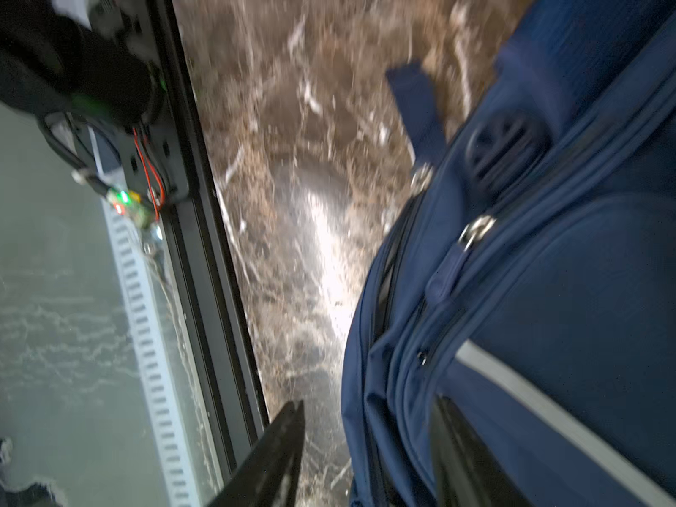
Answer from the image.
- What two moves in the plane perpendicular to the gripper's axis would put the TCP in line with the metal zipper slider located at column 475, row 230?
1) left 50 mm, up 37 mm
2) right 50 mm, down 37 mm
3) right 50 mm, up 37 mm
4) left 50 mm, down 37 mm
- 3
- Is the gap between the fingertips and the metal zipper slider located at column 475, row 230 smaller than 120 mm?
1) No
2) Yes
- 2
